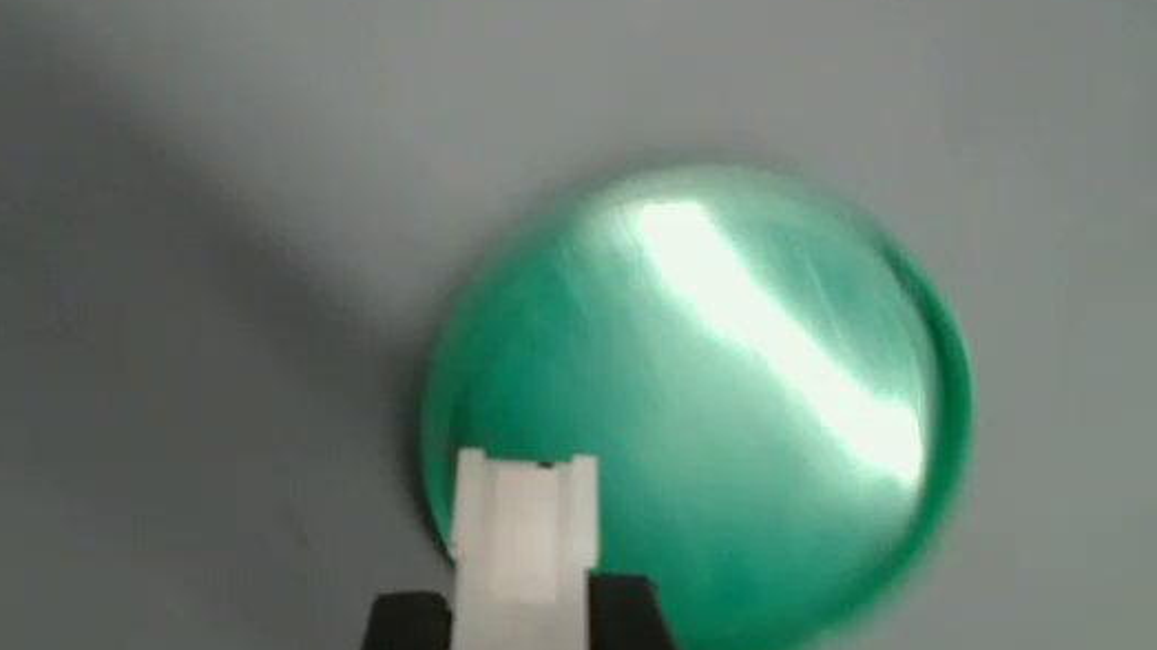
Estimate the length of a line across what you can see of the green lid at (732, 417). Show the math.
Actual span: about 8.6 cm
Endpoints: (476, 283), (937, 524)
Span in the image = sqrt((937 - 476)^2 + (524 - 283)^2) = 520 px
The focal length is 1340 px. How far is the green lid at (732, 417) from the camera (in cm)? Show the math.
Depth = focal length * actual span / span in the image = 1340 * 8.6 / 520 = 22.2 cm
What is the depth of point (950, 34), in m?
0.20
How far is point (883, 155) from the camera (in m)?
0.21
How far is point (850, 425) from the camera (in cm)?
21.7
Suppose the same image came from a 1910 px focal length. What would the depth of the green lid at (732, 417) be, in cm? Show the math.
Depth = focal length * actual span / span in the image = 1910 * 8.6 / 520 = 31.6 cm
